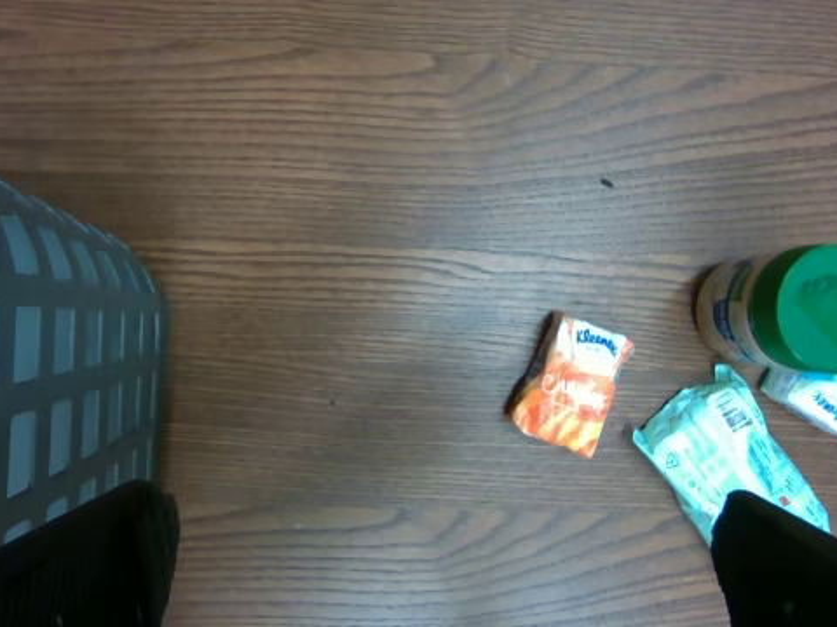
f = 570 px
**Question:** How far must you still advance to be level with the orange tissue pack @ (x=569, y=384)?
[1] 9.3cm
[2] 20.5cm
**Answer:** 2

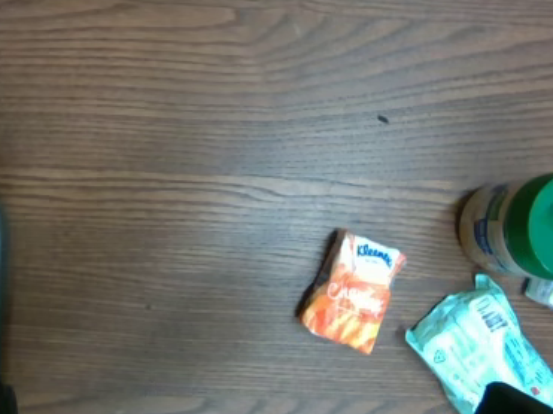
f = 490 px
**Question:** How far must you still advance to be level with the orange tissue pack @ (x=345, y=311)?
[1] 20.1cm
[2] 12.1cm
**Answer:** 1

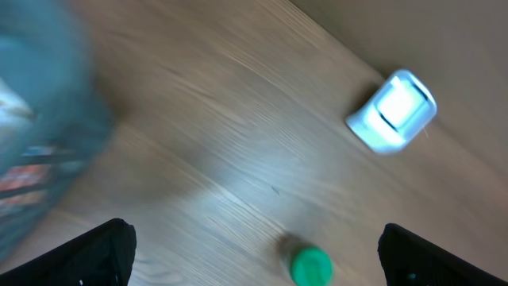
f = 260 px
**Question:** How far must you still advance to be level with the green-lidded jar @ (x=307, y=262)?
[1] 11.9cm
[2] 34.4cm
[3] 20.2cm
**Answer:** 3

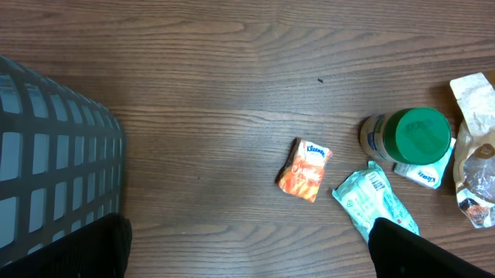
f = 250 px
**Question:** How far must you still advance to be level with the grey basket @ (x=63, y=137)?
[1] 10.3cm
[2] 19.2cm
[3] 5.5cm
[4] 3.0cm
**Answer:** 1

